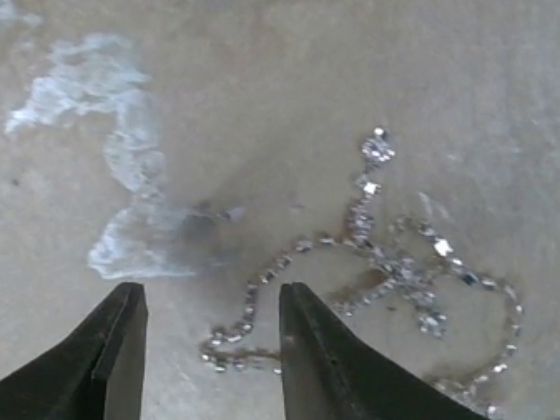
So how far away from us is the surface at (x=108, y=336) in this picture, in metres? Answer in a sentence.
The surface at (x=108, y=336) has a depth from the camera of 0.107 m.
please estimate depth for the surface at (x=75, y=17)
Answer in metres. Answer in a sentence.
The distance from the camera to the surface at (x=75, y=17) comes out to 0.150 m.
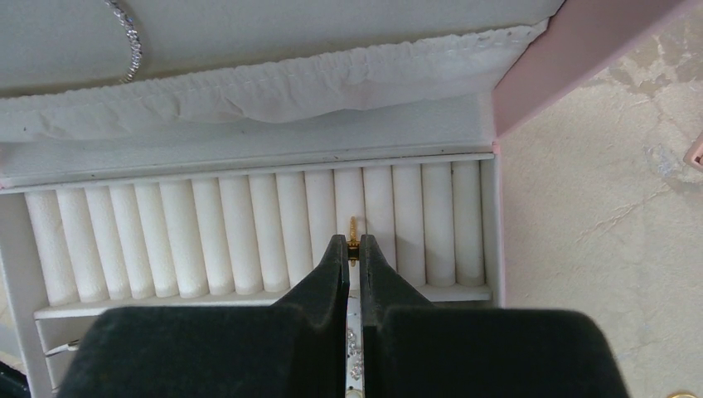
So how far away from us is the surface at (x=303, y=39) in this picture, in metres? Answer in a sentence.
The surface at (x=303, y=39) has a depth from the camera of 0.094 m.
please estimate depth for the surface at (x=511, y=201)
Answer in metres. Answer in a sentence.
The distance from the camera to the surface at (x=511, y=201) comes out to 0.228 m.
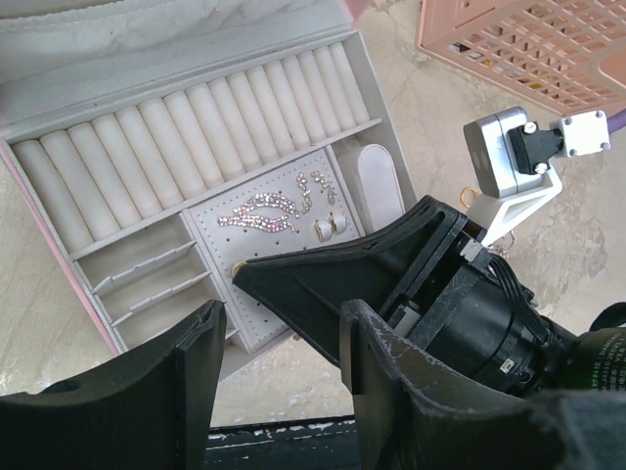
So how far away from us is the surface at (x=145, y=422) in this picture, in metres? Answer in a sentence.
The surface at (x=145, y=422) has a depth from the camera of 0.072 m.
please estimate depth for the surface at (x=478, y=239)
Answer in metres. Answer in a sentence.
The distance from the camera to the surface at (x=478, y=239) comes out to 0.201 m.
